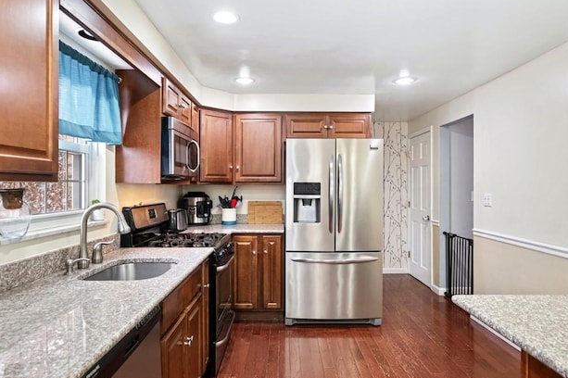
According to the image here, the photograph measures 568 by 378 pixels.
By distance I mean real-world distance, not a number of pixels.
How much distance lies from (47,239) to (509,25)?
287cm

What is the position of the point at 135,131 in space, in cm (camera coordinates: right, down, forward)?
(-103, -40, 235)

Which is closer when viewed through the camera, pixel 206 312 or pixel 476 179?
pixel 206 312

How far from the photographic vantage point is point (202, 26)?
214 centimetres

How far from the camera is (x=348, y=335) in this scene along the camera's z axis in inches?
120

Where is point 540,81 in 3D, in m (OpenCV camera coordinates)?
(1.94, -0.81, 2.58)

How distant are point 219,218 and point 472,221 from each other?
3132 mm

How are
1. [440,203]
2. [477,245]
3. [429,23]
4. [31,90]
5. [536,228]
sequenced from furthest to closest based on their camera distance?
[440,203] → [477,245] → [536,228] → [429,23] → [31,90]

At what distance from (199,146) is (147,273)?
5.66 feet

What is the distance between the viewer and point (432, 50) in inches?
98.2

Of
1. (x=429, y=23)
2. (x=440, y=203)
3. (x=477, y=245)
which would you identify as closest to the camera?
(x=429, y=23)

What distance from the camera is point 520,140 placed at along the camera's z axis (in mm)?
2802

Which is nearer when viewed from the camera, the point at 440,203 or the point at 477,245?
the point at 477,245

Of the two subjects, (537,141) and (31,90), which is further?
(537,141)

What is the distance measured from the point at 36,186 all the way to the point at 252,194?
8.17 ft

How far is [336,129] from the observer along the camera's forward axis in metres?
3.70

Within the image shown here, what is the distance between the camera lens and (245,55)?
260cm

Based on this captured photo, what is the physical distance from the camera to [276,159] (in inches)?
145

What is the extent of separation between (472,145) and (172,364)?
13.4 ft

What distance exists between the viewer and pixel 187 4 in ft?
6.17

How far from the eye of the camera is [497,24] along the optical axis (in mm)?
2097

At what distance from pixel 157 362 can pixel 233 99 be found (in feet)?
9.36

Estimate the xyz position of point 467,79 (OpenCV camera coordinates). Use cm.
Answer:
(169, -101, 315)
